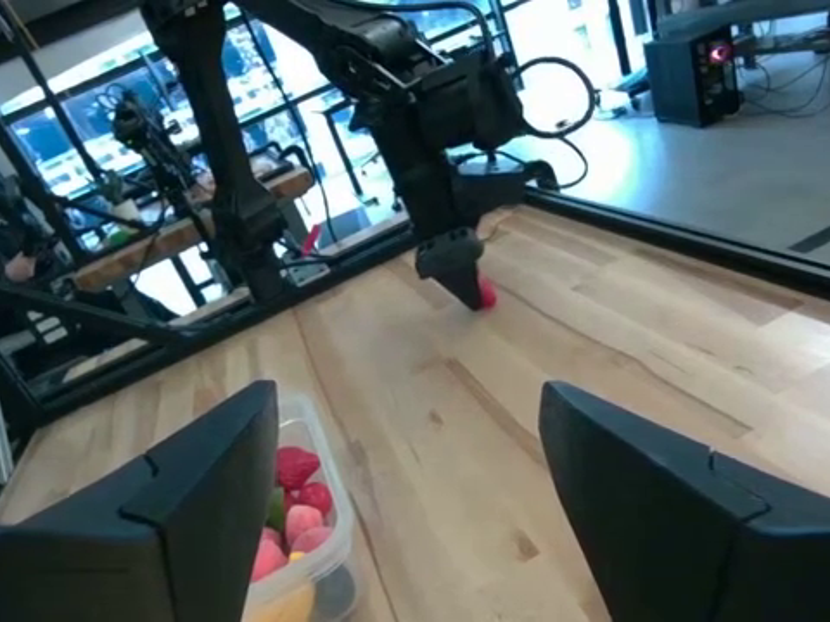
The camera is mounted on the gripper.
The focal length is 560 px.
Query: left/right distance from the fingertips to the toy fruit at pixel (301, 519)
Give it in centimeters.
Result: Roughly 5.7 cm to the left.
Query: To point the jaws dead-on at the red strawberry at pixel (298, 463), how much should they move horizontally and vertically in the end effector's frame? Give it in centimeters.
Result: Move 6.4 cm to the left and 17.8 cm down.
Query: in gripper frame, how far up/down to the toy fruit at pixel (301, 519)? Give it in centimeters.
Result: For the arm to point straight at the toy fruit at pixel (301, 519), its up/down shift in the end effector's frame is 19.2 cm down.
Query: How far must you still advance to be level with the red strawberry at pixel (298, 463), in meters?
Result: 0.230 m more.
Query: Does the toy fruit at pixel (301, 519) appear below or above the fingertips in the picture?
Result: In the picture, the toy fruit at pixel (301, 519) is below the fingertips.
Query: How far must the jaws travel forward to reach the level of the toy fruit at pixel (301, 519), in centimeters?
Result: That'd be 19.2 cm.
